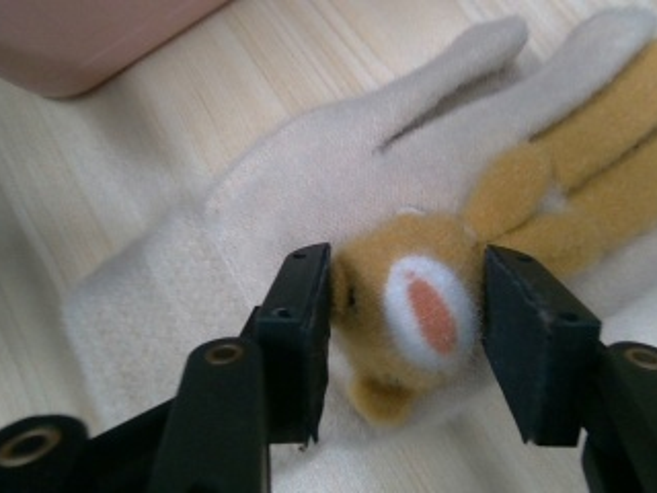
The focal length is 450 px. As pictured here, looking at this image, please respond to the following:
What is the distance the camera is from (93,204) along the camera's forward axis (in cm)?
17.6

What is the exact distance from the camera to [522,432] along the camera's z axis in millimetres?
75

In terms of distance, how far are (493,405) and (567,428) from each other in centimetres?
7.0

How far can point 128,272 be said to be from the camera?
5.86 inches

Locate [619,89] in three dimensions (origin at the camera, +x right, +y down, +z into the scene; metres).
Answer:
(0.082, -0.045, 0.120)

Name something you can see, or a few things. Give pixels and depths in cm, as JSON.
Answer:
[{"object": "cream glove", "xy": [339, 194], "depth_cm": 12.3}]

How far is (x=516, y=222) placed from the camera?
0.11 meters

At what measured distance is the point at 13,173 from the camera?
18.5 cm

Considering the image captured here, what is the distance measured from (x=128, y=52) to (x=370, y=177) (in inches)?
4.41

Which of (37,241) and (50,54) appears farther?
(37,241)

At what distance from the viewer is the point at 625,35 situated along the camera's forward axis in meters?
0.12

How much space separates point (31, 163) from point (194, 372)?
0.535ft

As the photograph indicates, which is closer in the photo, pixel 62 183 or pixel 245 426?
pixel 245 426

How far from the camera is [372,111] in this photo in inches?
4.90

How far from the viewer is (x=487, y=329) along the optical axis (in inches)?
3.54

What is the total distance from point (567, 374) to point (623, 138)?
0.09 meters

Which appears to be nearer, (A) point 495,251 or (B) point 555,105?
(A) point 495,251

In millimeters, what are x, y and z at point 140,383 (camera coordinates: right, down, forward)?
(-58, 42, 142)
